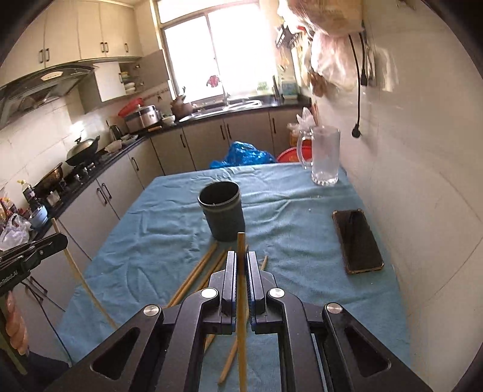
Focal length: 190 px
If the camera image were flipped horizontally, on which side of the black rectangular phone would the dark round plastic holder cup appear, left or right?
Right.
If x increases rightward in the image, is the image x of the black rectangular phone minus the image x of the dark round plastic holder cup negative or positive?
Positive.
